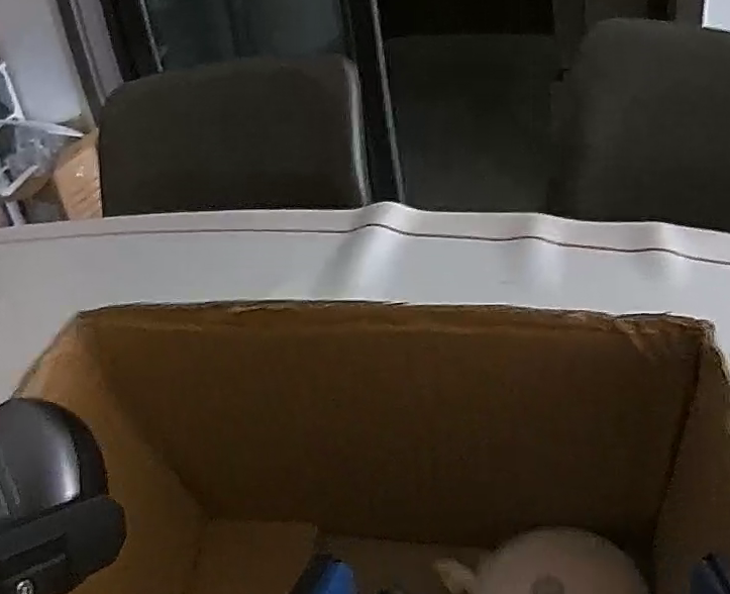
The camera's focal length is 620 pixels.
The image puts point column 310, row 206 at a depth of twenty-four inches.
In camera coordinates, point column 359, row 123 has a depth of twenty-three inches.
The estimated depth of point column 220, row 157 from the camera is twenty-five inches.
The distance between the lens and point column 268, row 436 is ten inches.
